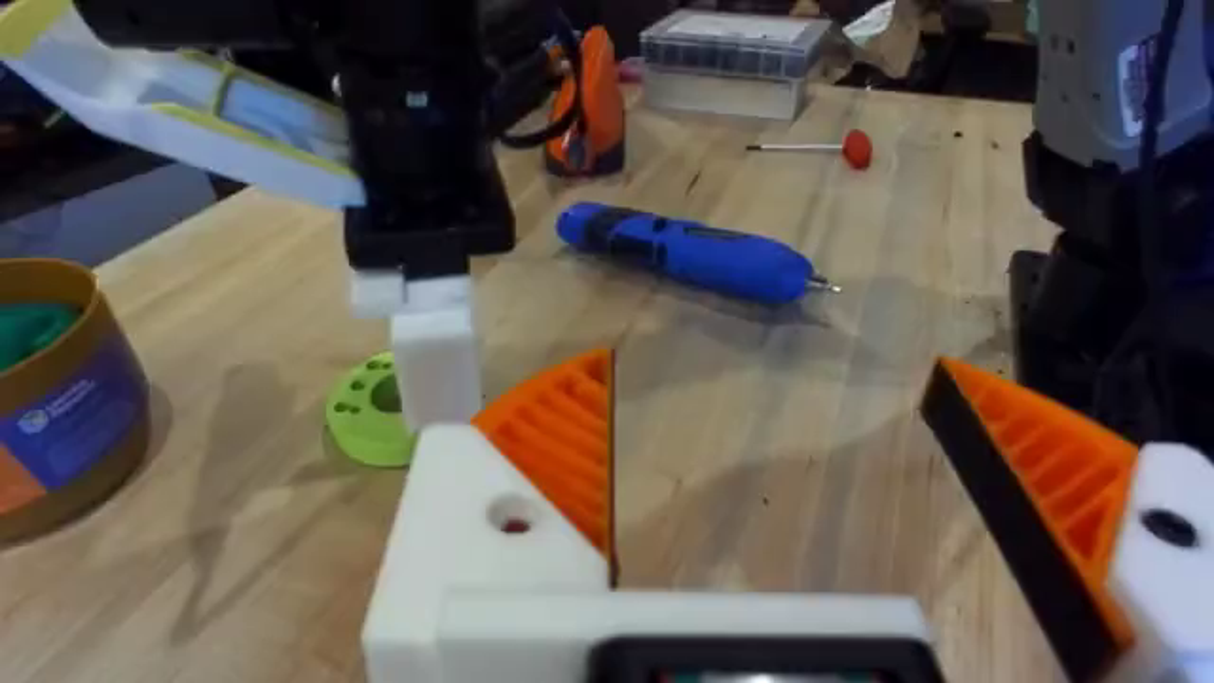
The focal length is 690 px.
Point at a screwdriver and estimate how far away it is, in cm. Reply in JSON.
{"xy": [740, 264], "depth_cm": 48.4}
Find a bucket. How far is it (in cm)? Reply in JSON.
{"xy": [73, 389], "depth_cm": 33.6}
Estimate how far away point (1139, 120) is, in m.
0.32
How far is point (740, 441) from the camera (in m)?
0.40
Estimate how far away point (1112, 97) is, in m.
0.32
